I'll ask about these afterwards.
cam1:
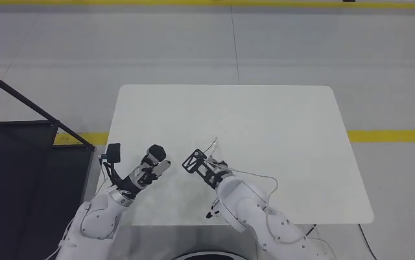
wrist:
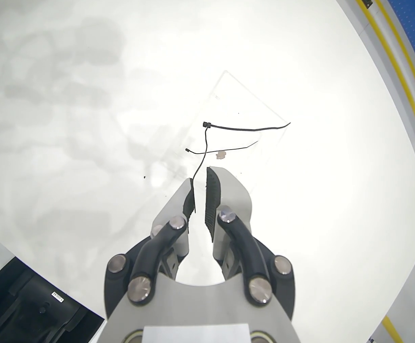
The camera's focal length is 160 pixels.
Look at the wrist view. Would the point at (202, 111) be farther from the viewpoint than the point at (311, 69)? no
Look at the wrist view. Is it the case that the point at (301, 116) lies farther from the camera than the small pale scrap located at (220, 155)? yes
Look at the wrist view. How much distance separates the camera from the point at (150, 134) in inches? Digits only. 7.3
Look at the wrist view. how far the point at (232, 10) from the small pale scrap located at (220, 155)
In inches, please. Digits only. 8.0
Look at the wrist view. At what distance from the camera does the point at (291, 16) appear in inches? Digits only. 9.5
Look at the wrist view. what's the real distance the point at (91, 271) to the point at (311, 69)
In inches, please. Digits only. 16.0
